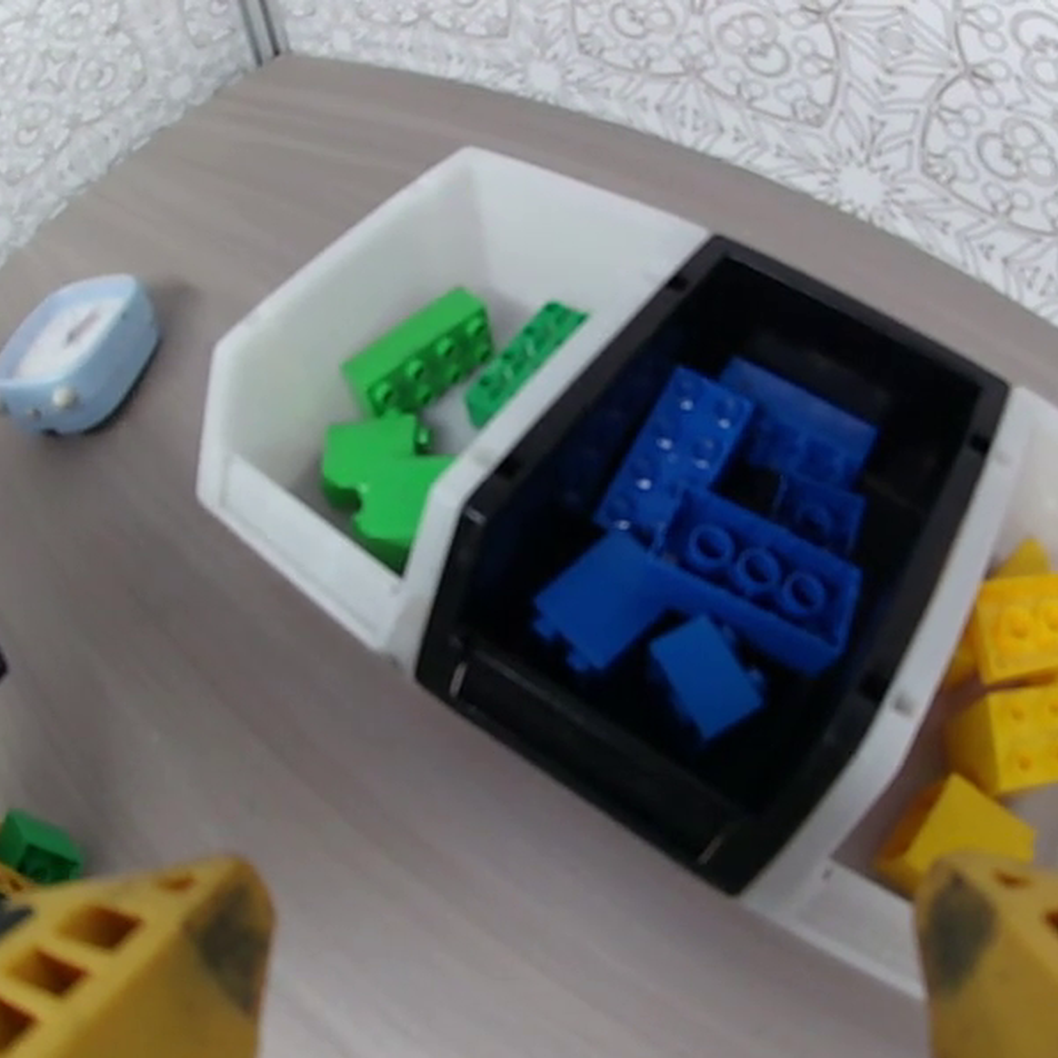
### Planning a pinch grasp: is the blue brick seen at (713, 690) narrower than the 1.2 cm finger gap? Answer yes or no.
No

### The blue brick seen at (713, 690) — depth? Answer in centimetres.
About 20.2 cm

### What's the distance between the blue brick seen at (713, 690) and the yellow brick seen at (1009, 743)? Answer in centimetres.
About 9.9 cm

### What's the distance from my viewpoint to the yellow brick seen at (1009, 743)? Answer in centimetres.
About 19.9 cm

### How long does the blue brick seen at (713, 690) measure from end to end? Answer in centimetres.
About 3.2 cm

